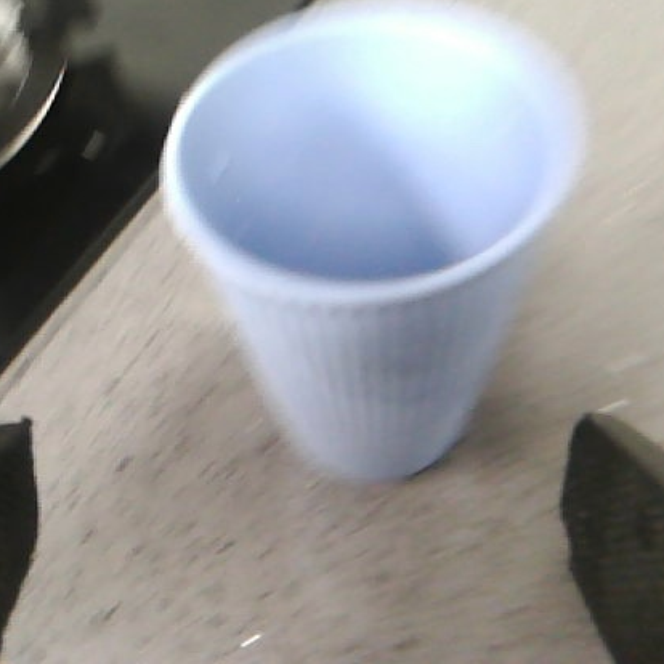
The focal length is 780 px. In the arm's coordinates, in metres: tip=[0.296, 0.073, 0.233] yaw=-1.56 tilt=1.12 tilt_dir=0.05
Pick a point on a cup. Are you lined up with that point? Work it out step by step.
Cup: at (369, 166)
Spot straight below the gripper: below the image
Gap right in the image ≈ 0.015 m
Gap up in the image ≈ 0.104 m
Image right, in the arm's axes = (cos(yaw), sin(yaw)) = (cos(-1.56), sin(-1.56)) = (0.011, -1.000)
Image up, in the arm's axes = (-sin(yaw), cos(yaw)) = (1.000, 0.011)
Move = gap right * image right + gap up * image up = 0.015 * (0.011, -1.000) + 0.104 * (1.000, 0.011) = (0.104, -0.014) m
New position = tip + move = (0.296, 0.073) + (0.104, -0.014) = (0.400, 0.059) m
Distance to move = sqrt(0.104^2 + (-0.014)^2) = 0.105 m
Lined up (within 0.02 m)? 0.105 >= 0.02, so no
